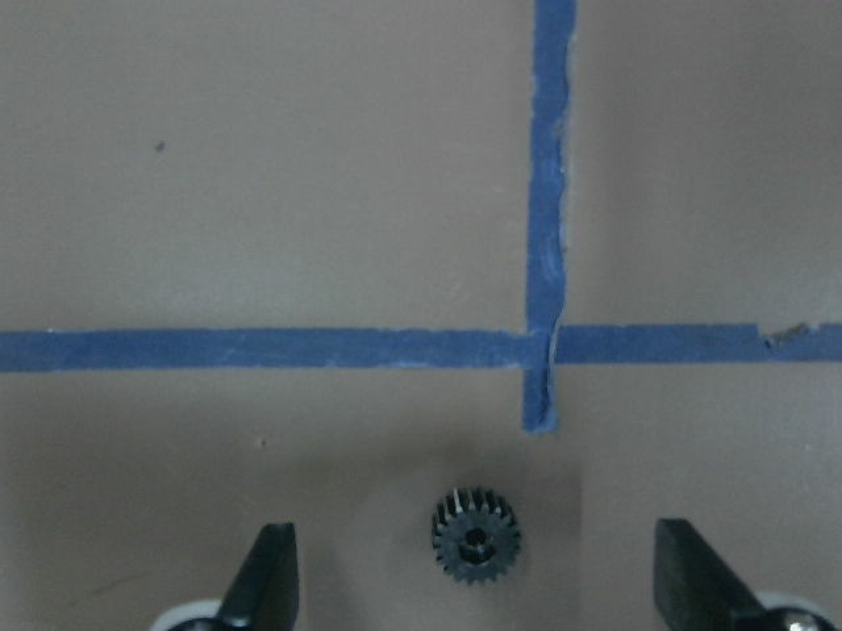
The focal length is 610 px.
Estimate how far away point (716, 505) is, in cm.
16.2
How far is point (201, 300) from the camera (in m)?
0.15
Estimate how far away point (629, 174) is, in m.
0.15
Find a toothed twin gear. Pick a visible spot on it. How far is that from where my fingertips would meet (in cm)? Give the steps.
Where the fingertips would meet: pixel (471, 536), depth ≈ 16.0 cm
Toothed twin gear: pixel (475, 525), depth ≈ 15.4 cm
Forward = object depth - fingertip depth = 15.4 - 16.0 = -0.6 cm
Right of the fingertips ≈ 0.1 cm
Down from the fingertips ≈ -0.5 cm
Distance = sqrt(forward^2 + right^2 + down^2) = sqrt((-0.6)^2 + 0.1^2 + (-0.5)^2) = 0.8 cm
